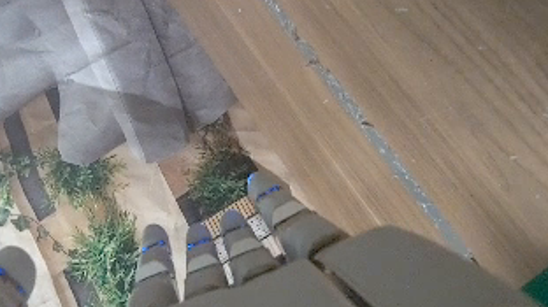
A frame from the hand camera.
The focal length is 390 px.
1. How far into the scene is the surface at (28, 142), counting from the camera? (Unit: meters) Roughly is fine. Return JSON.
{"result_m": 0.53}
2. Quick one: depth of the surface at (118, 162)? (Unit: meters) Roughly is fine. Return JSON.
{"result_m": 0.52}
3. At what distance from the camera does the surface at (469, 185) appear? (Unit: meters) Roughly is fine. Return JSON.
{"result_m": 0.25}
